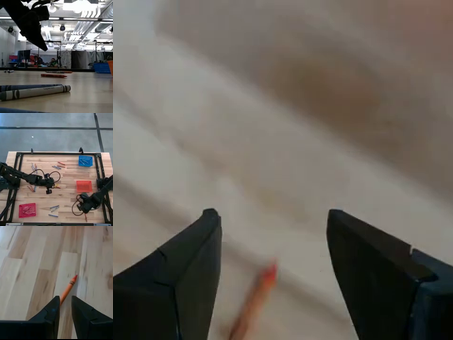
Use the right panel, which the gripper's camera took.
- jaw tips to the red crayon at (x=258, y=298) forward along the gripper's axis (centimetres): 6.5
